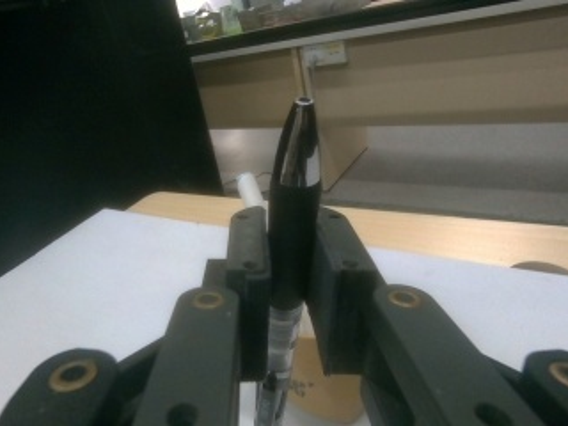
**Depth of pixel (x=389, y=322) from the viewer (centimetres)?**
Somewhere near 6.5 cm.

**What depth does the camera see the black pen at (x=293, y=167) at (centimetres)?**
Depth: 8.3 cm.

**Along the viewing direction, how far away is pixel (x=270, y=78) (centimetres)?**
I'd say 166.0 cm.

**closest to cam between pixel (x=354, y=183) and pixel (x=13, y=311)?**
I'd say pixel (x=13, y=311).

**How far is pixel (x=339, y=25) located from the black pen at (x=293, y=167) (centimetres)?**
Close to 127.4 cm.

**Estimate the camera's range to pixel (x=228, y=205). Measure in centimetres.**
It's roughly 54.9 cm from the lens.

